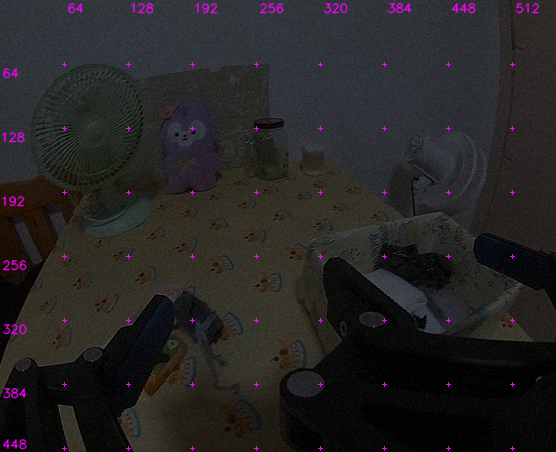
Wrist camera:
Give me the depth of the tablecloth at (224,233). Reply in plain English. Its depth is about 18.6 inches.
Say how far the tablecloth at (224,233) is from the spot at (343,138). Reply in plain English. Somewhere around 20.6 inches.
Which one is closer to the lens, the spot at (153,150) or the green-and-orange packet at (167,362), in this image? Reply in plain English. The green-and-orange packet at (167,362), it seems.
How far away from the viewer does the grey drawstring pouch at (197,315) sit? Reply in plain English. Estimated at 10.5 inches.
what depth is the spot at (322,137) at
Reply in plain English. About 30.6 inches.
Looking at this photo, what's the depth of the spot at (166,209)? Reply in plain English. Roughly 22.2 inches.
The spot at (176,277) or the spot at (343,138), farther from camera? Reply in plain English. The more distant is the spot at (343,138).
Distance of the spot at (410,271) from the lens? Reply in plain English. I'd estimate 10.9 inches.
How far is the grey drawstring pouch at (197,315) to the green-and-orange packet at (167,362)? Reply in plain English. approx 2.4 inches
